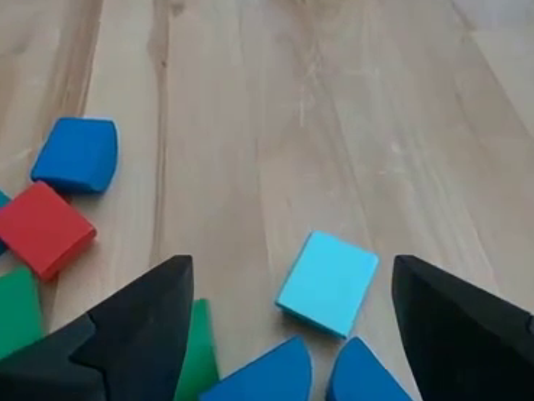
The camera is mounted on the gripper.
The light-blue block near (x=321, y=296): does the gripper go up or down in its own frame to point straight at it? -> Down.
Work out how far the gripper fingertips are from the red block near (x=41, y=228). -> 13.5cm.
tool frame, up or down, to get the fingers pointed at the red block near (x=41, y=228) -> Down.
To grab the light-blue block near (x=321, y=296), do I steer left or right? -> Right.
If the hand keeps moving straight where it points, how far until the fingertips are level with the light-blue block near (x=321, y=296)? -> 5.8cm.
